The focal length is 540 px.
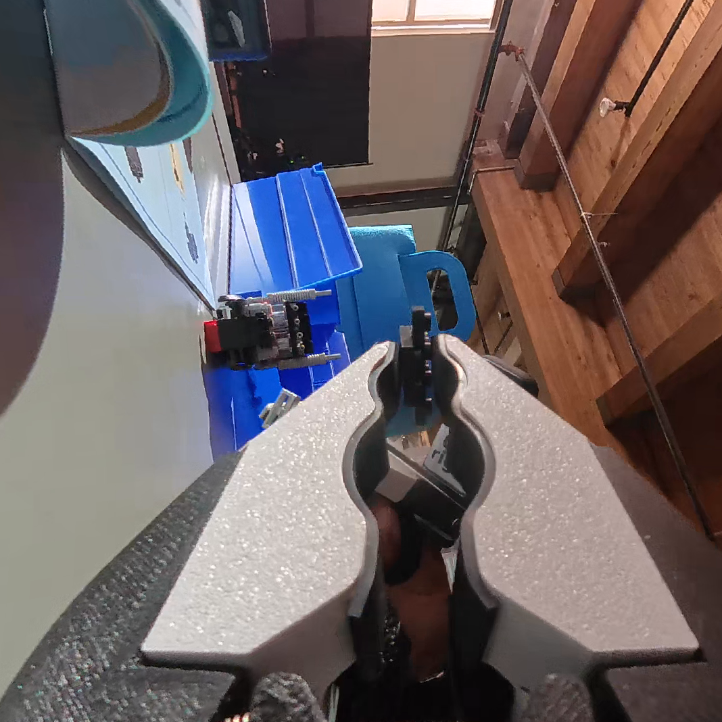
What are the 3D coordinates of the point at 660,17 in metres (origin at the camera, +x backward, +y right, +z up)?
(-3.448, 1.929, 2.171)

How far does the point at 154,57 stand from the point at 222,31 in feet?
1.02

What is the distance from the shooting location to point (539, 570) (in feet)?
0.23

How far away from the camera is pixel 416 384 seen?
0.14 metres

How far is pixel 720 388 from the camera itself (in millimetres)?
3196

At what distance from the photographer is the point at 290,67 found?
427.0 cm

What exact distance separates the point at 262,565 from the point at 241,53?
0.42 meters

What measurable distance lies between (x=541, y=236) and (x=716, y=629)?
5.27m

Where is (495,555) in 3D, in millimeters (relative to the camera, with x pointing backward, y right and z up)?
(-72, 19, -27)

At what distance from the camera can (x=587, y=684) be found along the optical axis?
5.7cm

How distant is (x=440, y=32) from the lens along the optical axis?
431.4cm

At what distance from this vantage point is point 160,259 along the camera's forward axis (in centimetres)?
22.2

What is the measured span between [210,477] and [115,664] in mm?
32

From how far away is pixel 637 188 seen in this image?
351.4cm

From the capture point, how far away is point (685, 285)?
3.46m

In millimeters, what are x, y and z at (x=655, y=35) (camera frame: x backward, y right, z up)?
(-3505, 1928, 2096)
